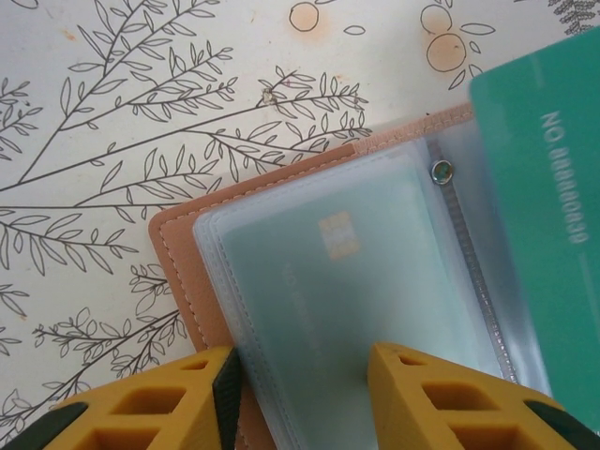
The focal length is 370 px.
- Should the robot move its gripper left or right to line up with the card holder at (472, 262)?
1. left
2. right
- 2
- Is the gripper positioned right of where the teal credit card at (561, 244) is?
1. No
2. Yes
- 1
